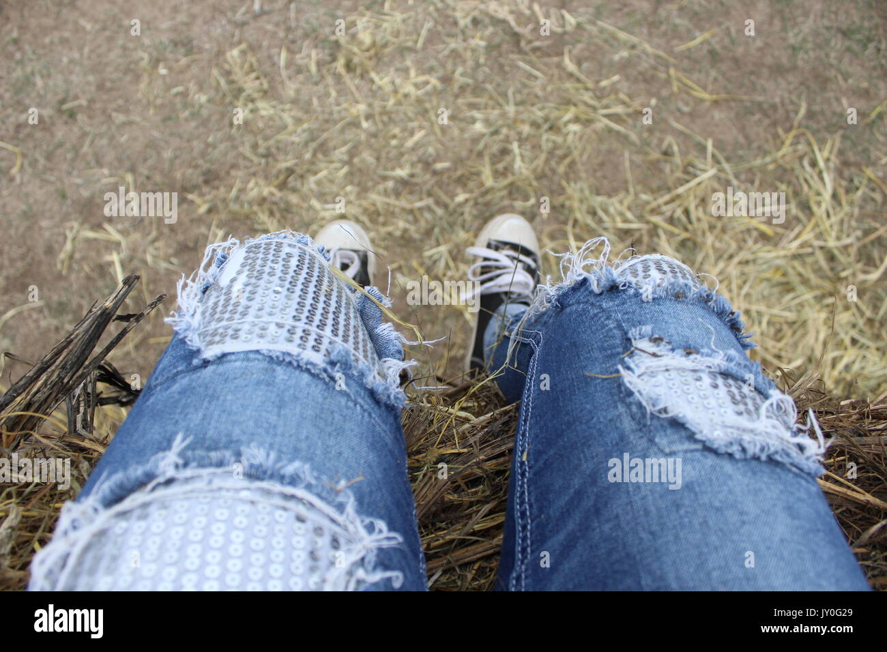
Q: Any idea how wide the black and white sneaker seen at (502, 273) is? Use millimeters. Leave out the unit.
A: 88
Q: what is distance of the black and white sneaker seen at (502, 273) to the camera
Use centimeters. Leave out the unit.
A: 88.6
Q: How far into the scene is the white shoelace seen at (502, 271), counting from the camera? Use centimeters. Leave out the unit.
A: 88.0
